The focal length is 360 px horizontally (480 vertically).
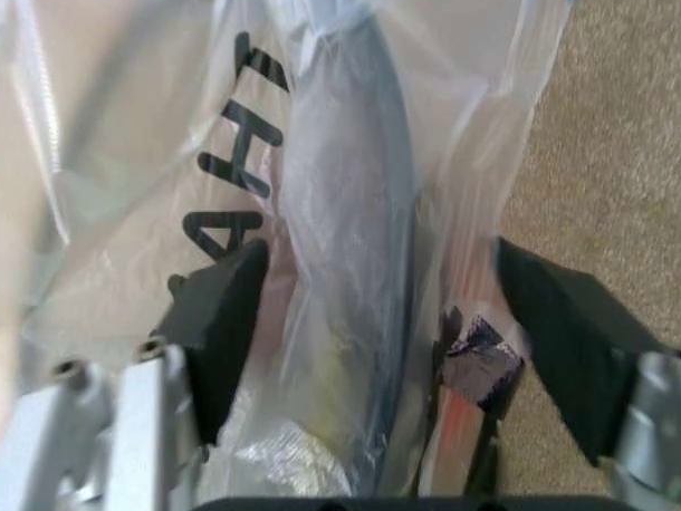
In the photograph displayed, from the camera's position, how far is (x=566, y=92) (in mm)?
321

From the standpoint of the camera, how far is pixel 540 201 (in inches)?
12.52

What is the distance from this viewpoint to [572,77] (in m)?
0.32

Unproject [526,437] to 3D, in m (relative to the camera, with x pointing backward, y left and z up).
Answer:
(-0.294, -0.153, -0.112)

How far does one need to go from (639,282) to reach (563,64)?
6.16 inches

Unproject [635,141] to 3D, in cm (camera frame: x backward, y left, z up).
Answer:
(-29.0, -24.1, 7.0)

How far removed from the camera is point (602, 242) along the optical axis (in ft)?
0.96

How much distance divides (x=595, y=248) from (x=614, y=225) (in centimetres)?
1.9

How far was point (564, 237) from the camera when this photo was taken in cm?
30.6

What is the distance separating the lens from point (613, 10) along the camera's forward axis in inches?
12.19

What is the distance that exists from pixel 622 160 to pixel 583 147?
0.03 meters

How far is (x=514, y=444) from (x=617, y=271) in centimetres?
13.3

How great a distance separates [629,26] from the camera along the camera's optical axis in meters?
0.30

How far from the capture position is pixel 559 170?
0.32 metres

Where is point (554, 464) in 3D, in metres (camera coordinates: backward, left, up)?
(-0.283, -0.169, -0.124)

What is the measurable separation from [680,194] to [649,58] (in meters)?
0.09

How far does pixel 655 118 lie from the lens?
0.28 m
